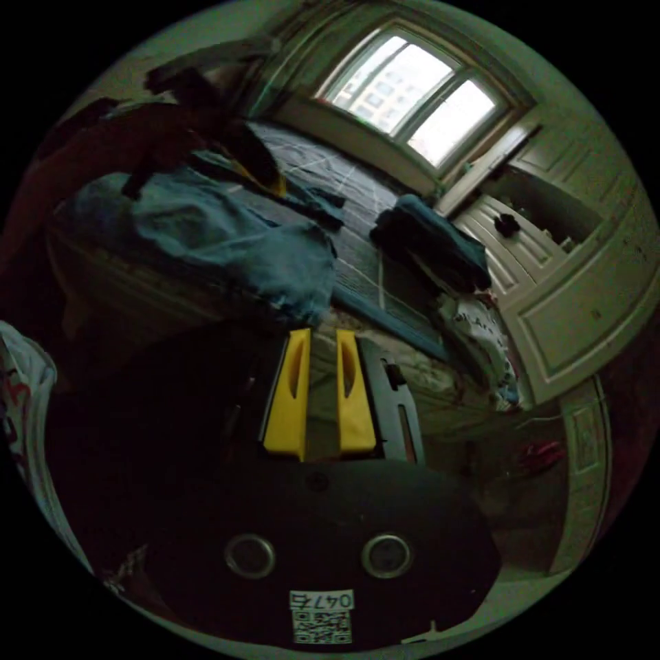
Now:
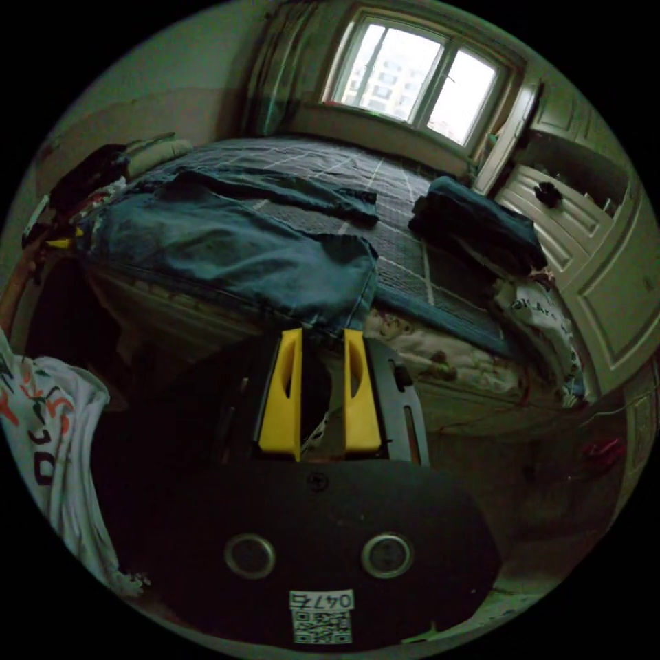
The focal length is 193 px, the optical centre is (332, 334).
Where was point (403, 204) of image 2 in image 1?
[367, 213]
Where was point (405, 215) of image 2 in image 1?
[368, 224]
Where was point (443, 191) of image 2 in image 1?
[408, 209]
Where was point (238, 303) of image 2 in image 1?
[204, 284]
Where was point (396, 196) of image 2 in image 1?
[362, 205]
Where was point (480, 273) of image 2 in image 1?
[428, 286]
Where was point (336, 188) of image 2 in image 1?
[308, 186]
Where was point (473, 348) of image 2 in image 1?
[415, 350]
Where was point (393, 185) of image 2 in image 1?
[361, 193]
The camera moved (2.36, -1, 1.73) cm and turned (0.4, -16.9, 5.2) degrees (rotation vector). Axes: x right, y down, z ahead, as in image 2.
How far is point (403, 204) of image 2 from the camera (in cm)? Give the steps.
Match in image 1: (367, 213)
Lens distortion: too large to triangulate
Depth ≈ 65.2 cm
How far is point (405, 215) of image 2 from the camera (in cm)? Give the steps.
Match in image 1: (368, 224)
Lens distortion: too large to triangulate
Depth ≈ 58.0 cm
